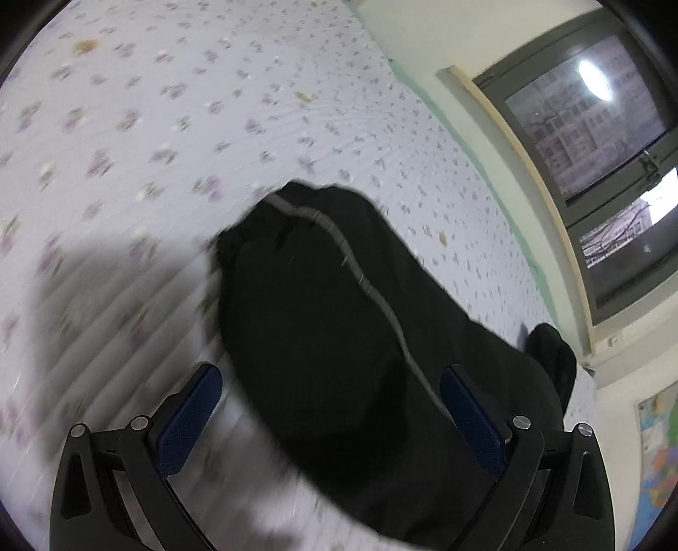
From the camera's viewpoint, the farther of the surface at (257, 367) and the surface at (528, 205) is the surface at (528, 205).
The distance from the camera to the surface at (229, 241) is 10.7 cm.
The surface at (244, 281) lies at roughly 10.6 cm from the camera.
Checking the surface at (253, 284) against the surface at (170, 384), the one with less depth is the surface at (170, 384).
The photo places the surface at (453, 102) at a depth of 54.4 cm.
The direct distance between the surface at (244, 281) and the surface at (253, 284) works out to 0.4 cm.
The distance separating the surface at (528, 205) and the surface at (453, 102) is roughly 38.6 cm.
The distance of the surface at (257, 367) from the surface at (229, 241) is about 5.5 cm.
